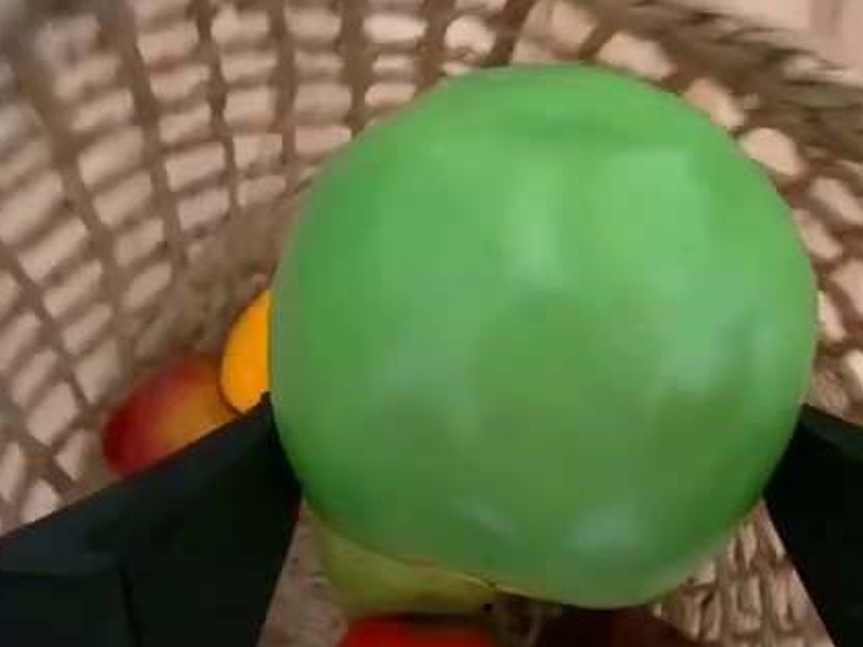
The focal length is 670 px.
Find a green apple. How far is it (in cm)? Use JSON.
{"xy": [540, 330], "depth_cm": 7.3}
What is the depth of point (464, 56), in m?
0.211
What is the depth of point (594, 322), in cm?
7.3
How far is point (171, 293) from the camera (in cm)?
27.3
